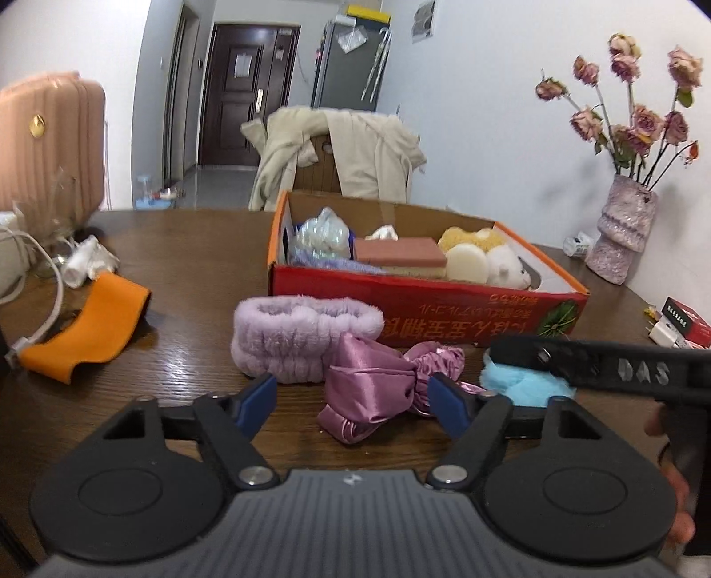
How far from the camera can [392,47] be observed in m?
2.195

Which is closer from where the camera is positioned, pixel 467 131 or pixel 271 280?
pixel 271 280

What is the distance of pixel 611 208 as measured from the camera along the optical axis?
55.2 cm

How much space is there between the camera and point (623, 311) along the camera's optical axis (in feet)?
1.535

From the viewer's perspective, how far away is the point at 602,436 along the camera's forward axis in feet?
0.209

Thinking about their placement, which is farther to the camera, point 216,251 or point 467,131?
point 467,131

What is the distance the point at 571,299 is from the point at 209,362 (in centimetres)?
33.9

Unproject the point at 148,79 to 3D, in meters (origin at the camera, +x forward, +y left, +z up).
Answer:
(1.857, 1.666, 1.751)

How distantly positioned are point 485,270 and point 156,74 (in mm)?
3082

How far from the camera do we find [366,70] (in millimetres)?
2401

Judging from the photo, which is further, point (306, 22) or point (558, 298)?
point (306, 22)

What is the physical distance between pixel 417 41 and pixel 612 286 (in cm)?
207.1

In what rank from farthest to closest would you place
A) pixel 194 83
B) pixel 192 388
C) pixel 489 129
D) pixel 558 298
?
pixel 194 83, pixel 489 129, pixel 558 298, pixel 192 388

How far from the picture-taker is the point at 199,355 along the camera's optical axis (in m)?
0.234

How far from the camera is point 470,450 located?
0.225 feet

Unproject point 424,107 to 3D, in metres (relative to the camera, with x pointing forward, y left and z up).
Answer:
(1.736, -0.421, 1.139)

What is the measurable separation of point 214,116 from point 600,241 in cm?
456.2

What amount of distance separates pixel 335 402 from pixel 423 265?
0.677ft

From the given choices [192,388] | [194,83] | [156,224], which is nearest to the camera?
[192,388]

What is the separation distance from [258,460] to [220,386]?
168 millimetres

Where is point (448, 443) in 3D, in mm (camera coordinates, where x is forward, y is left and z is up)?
(203, -63, -100)

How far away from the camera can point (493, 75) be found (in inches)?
42.55

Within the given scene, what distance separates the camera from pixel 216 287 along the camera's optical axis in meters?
0.316
